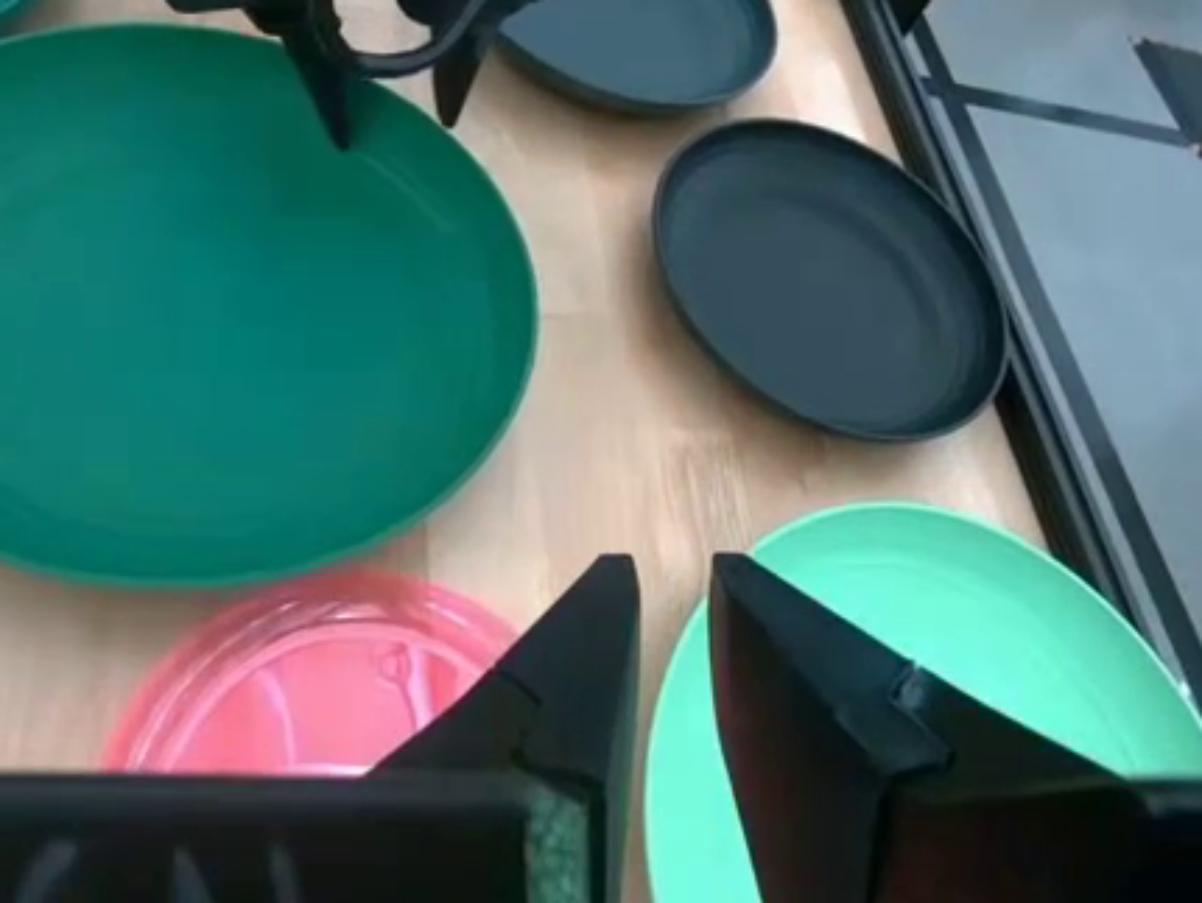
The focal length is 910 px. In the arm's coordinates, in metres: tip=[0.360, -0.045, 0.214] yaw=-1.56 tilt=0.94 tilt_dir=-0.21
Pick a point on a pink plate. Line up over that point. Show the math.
Pink plate: pixel (325, 666)
Spot straight below the gripper: (423, 830)
Offset right in the picture ≈ -0.038 m
Offset up in the picture ≈ 0.048 m
Picture right, in the arm's axes = (cos(yaw), sin(yaw)) = (cos(-1.56), sin(-1.56)) = (0.011, -1.000)
Picture up, in the arm's axes = (-sin(yaw), cos(yaw)) = (1.000, 0.011)
Move = offset right × picture right + offset up × picture up = -0.038 × (0.011, -1.000) + 0.048 × (1.000, 0.011) = (0.048, 0.039) m
Goal = tip + move = (0.360, -0.045) + (0.048, 0.039) = (0.408, -0.006) m
Distance to move = √(0.048² + 0.039²) = 0.062 m
Lined up already (within 0.02 m)? 0.062 ≥ 0.02, so no
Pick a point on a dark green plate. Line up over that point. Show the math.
Dark green plate: pixel (157, 325)
Spot straight below the gripper: (423, 830)
Offset right in the picture ≈ -0.119 m
Offset up in the picture ≈ 0.172 m
Picture right, in the arm's axes = (cos(yaw), sin(yaw)) = (cos(-1.56), sin(-1.56)) = (0.011, -1.000)
Picture up, in the arm's axes = (-sin(yaw), cos(yaw)) = (1.000, 0.011)
Move = offset right × picture right + offset up × picture up = -0.119 × (0.011, -1.000) + 0.172 × (1.000, 0.011) = (0.171, 0.121) m
Goal = tip + move = (0.360, -0.045) + (0.171, 0.121) = (0.531, 0.076) m
Distance to move = √(0.171² + 0.121²) = 0.209 m
Lined up already (within 0.02 m)? 0.209 ≥ 0.02, so no
